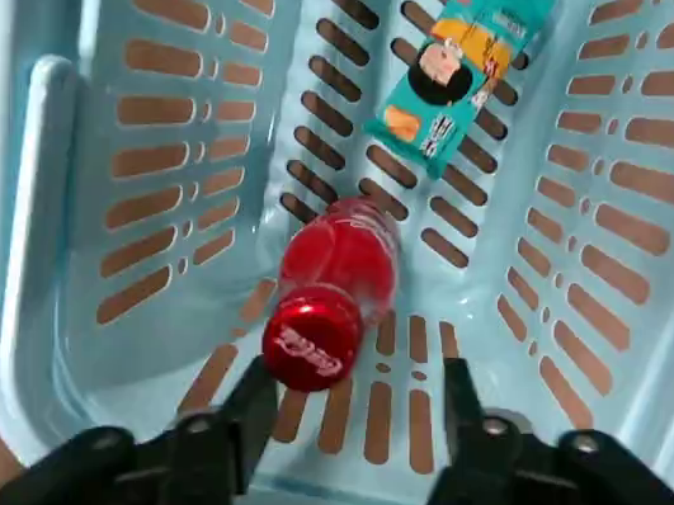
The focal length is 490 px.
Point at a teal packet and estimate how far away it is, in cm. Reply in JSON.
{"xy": [494, 12], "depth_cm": 25.9}
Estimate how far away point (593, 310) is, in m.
0.207
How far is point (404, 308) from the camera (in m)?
0.319
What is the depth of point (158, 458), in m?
0.102
